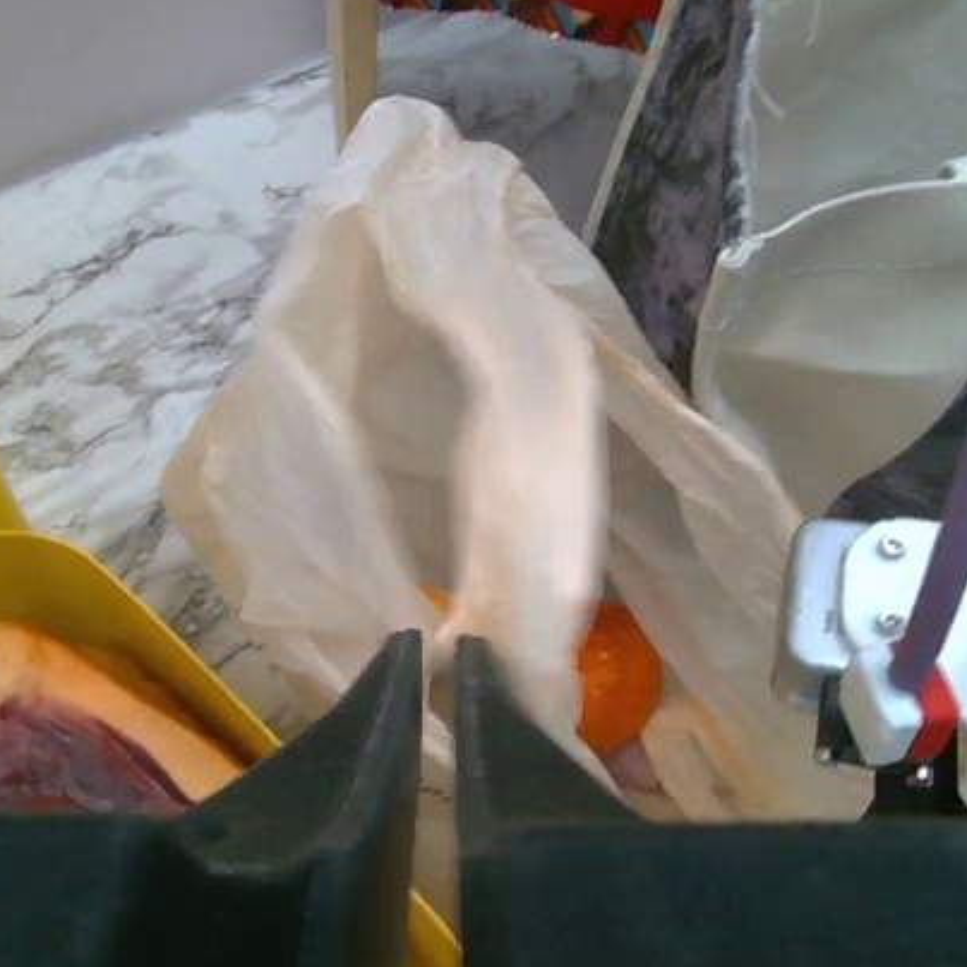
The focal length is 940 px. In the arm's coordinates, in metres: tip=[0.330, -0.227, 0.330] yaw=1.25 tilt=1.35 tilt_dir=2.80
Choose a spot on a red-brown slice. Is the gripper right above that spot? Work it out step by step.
Red-brown slice: at (44, 747)
Going straight down, the gripper lands at: (394, 895)
Gap right in the image ≈ -0.133 m
Gap up in the image ≈ 0.039 m
Image right, in the arm's axes = (cos(yaw), sin(yaw)) = (cos(1.25), sin(1.25)) = (0.315, 0.949)
Image up, in the arm's axes = (-sin(yaw), cos(yaw)) = (-0.949, 0.315)
Move = gap right × image right + gap up × image up = -0.133 × (0.315, 0.949) + 0.039 × (-0.949, 0.315) = (-0.079, -0.114) m
Target = tip + move = (0.330, -0.227) + (-0.079, -0.114) = (0.251, -0.341) m
Length of the move = √((-0.079)² + (-0.114)²) = 0.139 m
Lined up (within 0.02 m)? 0.139 ≥ 0.02, so no
